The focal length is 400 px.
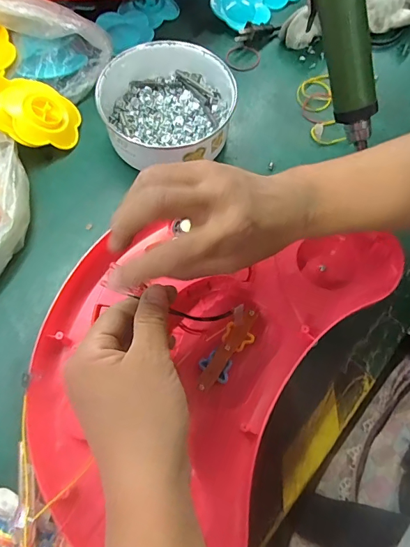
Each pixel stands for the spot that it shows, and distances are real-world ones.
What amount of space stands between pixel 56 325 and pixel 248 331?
0.522 feet

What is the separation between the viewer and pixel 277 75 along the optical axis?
0.50 m

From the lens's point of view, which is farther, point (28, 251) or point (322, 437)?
point (28, 251)

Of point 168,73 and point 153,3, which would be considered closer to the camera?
point 168,73

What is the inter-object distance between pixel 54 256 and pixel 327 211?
25.8 centimetres

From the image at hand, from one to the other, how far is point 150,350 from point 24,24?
1.290 ft

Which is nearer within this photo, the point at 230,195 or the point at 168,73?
the point at 230,195

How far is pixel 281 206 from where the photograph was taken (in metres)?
0.28

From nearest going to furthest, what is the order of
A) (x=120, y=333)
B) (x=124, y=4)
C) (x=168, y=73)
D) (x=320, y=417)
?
(x=120, y=333) → (x=320, y=417) → (x=168, y=73) → (x=124, y=4)

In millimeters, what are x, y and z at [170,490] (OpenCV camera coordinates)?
(-17, 104, 191)

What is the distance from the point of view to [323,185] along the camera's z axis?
11.57 inches

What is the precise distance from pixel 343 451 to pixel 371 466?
35 millimetres

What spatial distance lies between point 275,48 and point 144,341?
17.74 inches

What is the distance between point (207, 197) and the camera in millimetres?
244

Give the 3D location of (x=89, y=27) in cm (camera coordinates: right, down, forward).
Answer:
(-12.7, -27.1, 43.7)

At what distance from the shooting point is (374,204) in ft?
0.97

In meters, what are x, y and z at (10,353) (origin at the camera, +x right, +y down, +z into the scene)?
(-0.174, 0.071, 0.355)

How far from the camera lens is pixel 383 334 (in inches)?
14.57

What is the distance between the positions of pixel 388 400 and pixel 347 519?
0.11 metres

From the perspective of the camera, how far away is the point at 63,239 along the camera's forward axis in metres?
0.40

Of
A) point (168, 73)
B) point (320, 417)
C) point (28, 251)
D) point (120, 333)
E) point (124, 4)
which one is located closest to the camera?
point (120, 333)

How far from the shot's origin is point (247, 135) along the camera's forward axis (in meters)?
0.46

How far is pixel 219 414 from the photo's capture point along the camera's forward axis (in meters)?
0.30
